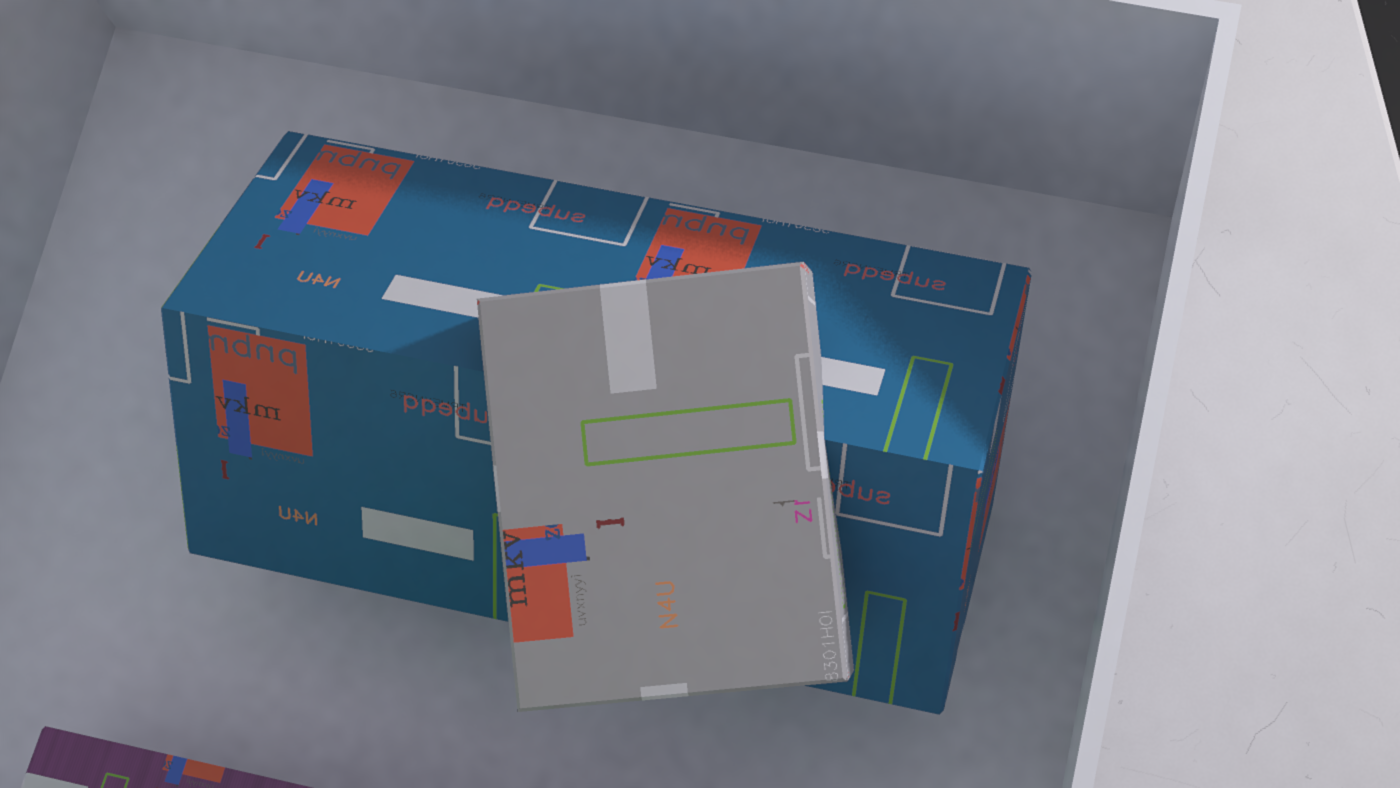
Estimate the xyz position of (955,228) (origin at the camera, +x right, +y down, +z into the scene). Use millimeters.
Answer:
(66, -43, 634)

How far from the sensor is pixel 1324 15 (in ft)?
2.114

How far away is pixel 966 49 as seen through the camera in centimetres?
56.2

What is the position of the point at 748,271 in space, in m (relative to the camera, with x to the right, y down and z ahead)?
(0.010, -0.025, 0.509)

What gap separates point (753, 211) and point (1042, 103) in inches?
3.66

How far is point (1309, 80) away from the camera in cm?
64.0

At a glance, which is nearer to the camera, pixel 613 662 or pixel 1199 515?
pixel 613 662

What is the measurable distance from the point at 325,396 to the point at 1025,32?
0.176 m

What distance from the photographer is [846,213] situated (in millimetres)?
638

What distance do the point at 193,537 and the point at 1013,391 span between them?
0.677 ft

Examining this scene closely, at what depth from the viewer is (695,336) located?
0.509 metres

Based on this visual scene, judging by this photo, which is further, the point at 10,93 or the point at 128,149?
the point at 128,149

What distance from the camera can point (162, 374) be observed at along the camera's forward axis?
2.113ft

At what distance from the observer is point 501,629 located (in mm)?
615

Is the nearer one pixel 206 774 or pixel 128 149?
pixel 206 774

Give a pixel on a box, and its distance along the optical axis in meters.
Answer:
(664, 488), 0.509 meters

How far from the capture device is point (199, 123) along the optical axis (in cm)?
66.4

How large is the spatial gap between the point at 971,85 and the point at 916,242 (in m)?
0.064
